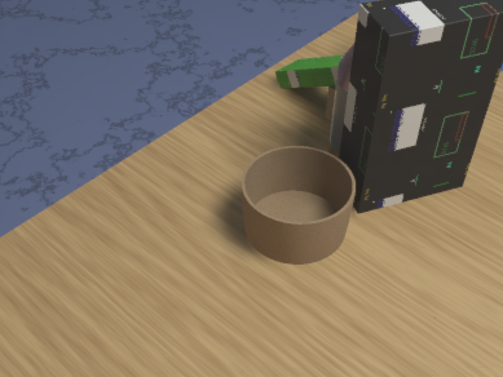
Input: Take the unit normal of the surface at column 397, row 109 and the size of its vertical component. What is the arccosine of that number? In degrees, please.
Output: 90°
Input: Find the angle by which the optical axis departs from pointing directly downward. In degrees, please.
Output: 46°
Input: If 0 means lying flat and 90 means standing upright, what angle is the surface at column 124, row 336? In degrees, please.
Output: 0°
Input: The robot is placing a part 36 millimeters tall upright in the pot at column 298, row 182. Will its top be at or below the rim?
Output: yes
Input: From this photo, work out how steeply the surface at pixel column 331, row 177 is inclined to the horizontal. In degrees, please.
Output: 87°
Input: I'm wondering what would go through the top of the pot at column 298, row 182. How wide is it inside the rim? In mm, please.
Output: 115 millimeters
